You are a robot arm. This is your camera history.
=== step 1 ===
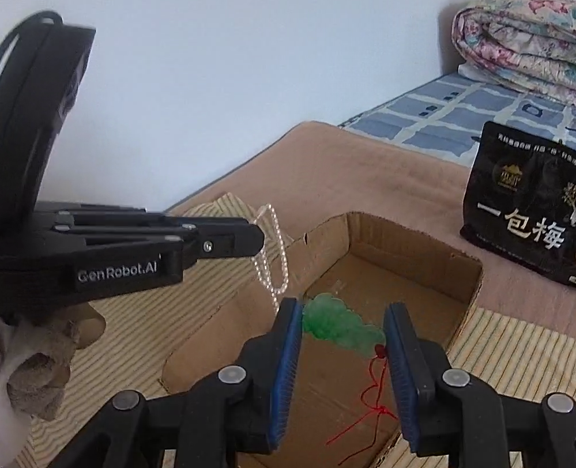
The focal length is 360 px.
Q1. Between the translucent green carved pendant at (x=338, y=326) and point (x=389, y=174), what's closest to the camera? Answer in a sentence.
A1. Between the translucent green carved pendant at (x=338, y=326) and point (x=389, y=174), the lens is nearest to the translucent green carved pendant at (x=338, y=326).

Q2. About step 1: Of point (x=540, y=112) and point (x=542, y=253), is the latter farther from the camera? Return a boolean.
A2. false

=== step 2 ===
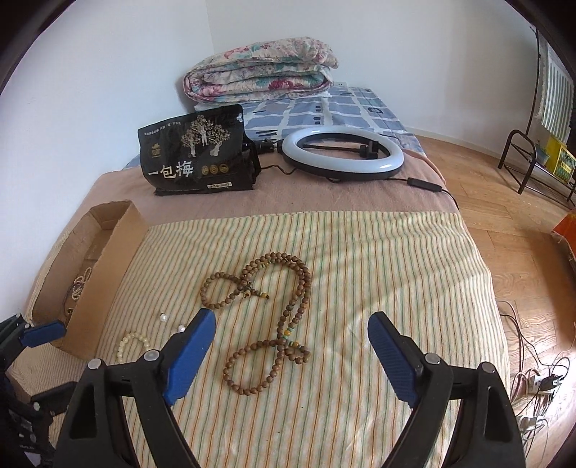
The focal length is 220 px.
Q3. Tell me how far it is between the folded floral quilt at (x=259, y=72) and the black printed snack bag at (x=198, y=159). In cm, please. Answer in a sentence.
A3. distance from the folded floral quilt at (x=259, y=72) to the black printed snack bag at (x=198, y=159) is roughly 79.6 cm

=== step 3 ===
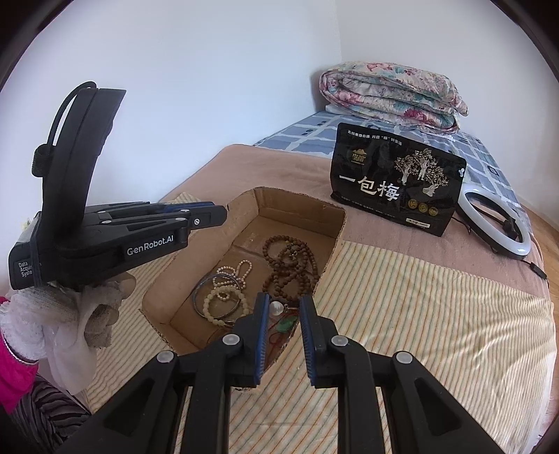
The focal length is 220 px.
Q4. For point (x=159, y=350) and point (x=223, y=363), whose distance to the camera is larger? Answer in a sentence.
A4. Out of point (x=159, y=350) and point (x=223, y=363), the one further from the camera is point (x=159, y=350).

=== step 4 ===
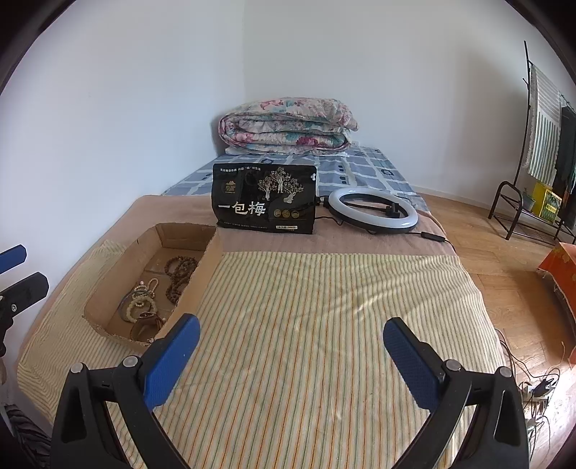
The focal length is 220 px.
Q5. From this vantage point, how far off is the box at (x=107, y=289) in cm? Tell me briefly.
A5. The camera depth at the box at (x=107, y=289) is 28.7 cm.

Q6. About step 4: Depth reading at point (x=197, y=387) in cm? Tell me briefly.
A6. Looking through the camera, point (x=197, y=387) is about 22.4 cm away.

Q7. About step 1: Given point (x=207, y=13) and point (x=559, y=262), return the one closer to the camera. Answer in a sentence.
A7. Of point (x=207, y=13) and point (x=559, y=262), the camera is closer to point (x=559, y=262).

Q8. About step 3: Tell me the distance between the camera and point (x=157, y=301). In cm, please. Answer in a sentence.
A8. From where the picture was taken, point (x=157, y=301) is about 23.5 cm away.

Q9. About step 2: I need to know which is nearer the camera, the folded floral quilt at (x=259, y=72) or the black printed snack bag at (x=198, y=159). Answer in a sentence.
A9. Between the black printed snack bag at (x=198, y=159) and the folded floral quilt at (x=259, y=72), the nearer to the camera turns out to be the black printed snack bag.

